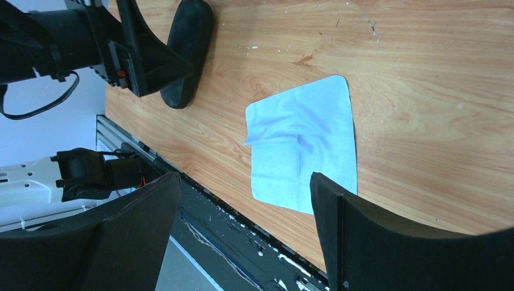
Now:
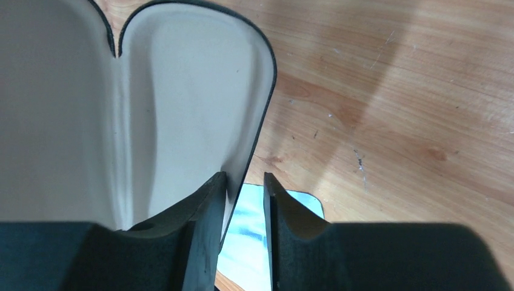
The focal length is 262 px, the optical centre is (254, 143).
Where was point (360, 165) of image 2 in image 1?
[374, 31]
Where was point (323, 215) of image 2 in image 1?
[348, 89]
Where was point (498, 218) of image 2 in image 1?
[483, 22]
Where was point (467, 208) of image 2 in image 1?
[459, 26]
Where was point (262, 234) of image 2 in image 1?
[296, 134]
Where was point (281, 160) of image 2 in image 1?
[311, 56]
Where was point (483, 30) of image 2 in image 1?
out of view
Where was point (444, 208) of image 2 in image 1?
[442, 35]
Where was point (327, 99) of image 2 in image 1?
out of view
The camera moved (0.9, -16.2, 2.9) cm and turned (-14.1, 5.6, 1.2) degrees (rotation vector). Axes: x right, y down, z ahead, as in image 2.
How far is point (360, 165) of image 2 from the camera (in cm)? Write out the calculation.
Same point in image 1: (374, 31)
Lens distortion: small
Without the rotation = (374, 31) rotated by (14.1, -5.6, -1.2) degrees = (356, -52)
Shift in y = -52 − 165 = -217 px
Pixels from centre = -52 − 143 = -195 px
Depth = (focal length × move down − pixels from centre × move ahead) ÷ shift = (262 × (-16.2) − (-195) × 2.9) ÷ (-217) = (-4244.4 − (-565.5)) ÷ (-217) = -3678.9 ÷ (-217) = 17.0 cm
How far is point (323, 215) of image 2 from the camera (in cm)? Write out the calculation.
Same point in image 1: (348, 89)
Lens distortion: small
Without the rotation = (348, 89) rotated by (14.1, -5.6, -1.2) degrees = (325, 18)
Shift in y = 18 − 215 = -197 px
Pixels from centre = 18 − 143 = -125 px
Depth = (focal length × move down − pixels from centre × move ahead) ÷ shift = (262 × (-16.2) − (-125) × 2.9) ÷ (-197) = (-4244.4 − (-362.5)) ÷ (-197) = -3881.9 ÷ (-197) = 19.7 cm
